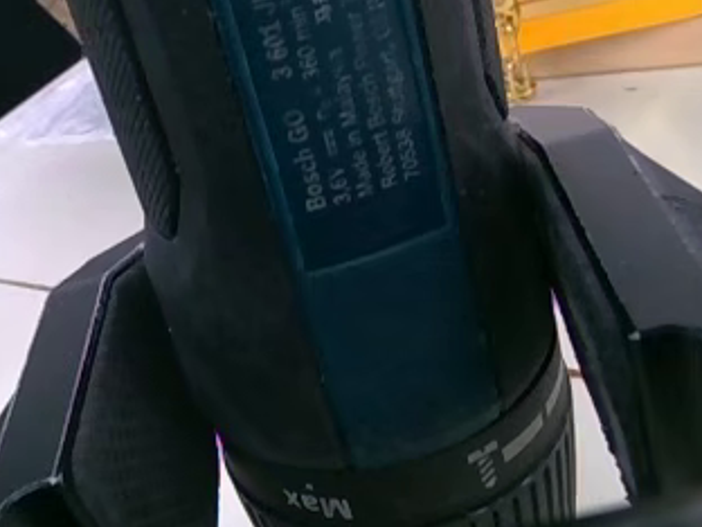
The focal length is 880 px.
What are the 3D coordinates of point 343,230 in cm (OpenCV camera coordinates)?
(-0.1, -0.3, 6.7)

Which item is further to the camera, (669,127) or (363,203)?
(669,127)

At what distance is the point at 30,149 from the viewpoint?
590mm

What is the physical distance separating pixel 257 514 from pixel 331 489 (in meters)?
0.011

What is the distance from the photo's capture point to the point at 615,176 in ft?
0.230

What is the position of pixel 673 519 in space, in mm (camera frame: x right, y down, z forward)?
(16, 12, 46)

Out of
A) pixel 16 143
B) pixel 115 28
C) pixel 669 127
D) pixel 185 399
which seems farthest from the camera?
pixel 16 143

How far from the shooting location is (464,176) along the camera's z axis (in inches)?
2.72

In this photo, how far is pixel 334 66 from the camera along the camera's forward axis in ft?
0.201

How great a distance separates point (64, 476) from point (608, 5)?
37.2 cm

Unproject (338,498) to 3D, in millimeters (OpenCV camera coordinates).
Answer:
(-1, 20, 80)

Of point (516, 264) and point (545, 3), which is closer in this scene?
point (516, 264)

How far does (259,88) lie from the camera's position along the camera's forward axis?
6.1cm

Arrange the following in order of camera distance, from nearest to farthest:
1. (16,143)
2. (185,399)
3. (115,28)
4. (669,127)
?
(115,28), (185,399), (669,127), (16,143)

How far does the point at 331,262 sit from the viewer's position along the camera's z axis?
68 millimetres

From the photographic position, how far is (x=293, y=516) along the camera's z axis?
0.270 ft

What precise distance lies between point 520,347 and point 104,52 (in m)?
0.043

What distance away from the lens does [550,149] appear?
76 millimetres

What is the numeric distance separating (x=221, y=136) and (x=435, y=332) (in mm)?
24

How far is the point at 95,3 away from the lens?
6.0cm

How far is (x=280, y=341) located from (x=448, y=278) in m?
0.014

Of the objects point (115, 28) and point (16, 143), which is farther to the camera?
point (16, 143)
